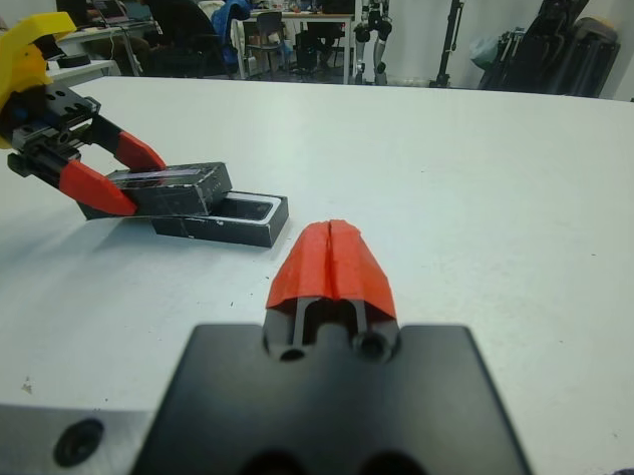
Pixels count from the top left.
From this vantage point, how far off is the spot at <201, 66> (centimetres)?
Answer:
approximately 237.4 cm
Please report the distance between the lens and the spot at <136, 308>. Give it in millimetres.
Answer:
approximately 195 mm
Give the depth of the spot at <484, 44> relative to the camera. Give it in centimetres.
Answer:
approximately 256.6 cm
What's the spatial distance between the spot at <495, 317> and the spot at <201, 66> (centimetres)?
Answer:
approximately 275.5 cm
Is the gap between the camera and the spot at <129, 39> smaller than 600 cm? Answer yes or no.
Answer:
yes
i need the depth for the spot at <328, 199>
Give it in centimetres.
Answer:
approximately 29.4 cm
